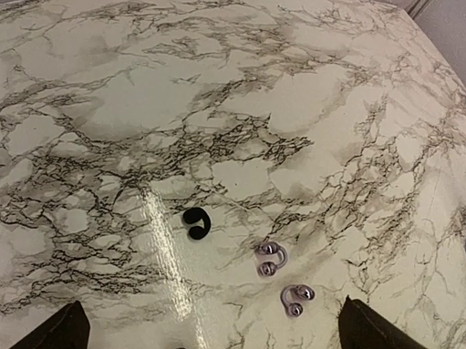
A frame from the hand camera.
Input: Moving the silvery earbud at (266, 269) only sideways to close the gap with the marble at (80, 116), does it go left or right?
Output: Left.
Input: If the marble at (80, 116) tows the silvery earbud at (266, 269) behind it, which way is the pair heading in the image, right or left?
Output: Left.
